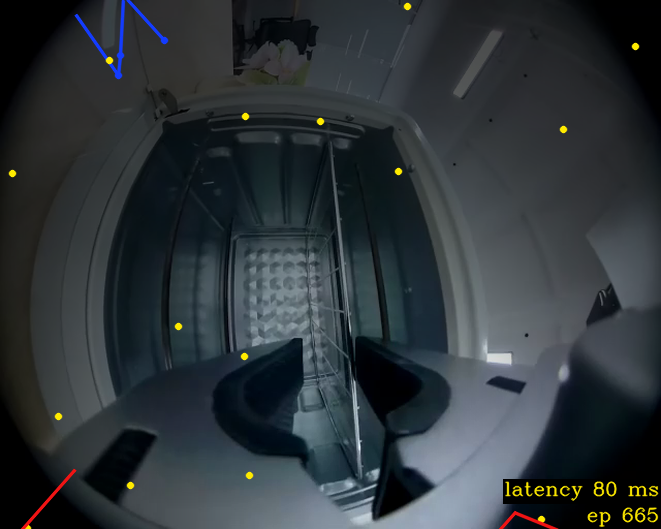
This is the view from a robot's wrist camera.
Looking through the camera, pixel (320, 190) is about 19.3 cm away.
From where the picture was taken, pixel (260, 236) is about 29.0 cm away.
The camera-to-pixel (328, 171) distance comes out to 15.9 cm.
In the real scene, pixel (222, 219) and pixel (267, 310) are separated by 17.0 cm, point to point.
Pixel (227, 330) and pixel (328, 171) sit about 28.8 cm from each other.
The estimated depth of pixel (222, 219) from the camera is 22.7 cm.
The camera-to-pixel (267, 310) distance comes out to 24.0 cm.
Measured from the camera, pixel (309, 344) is 23.7 cm away.
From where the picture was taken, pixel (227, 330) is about 23.0 cm away.
